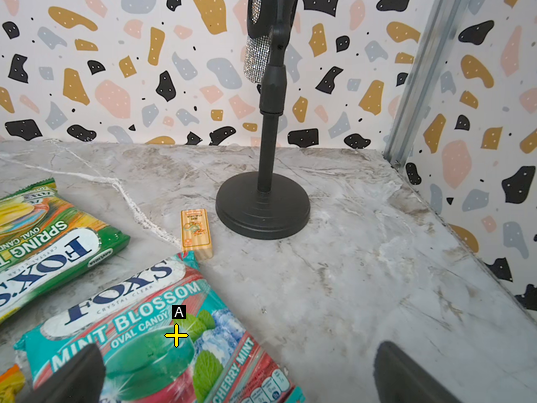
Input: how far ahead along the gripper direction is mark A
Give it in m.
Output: 0.061
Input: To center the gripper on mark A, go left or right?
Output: left
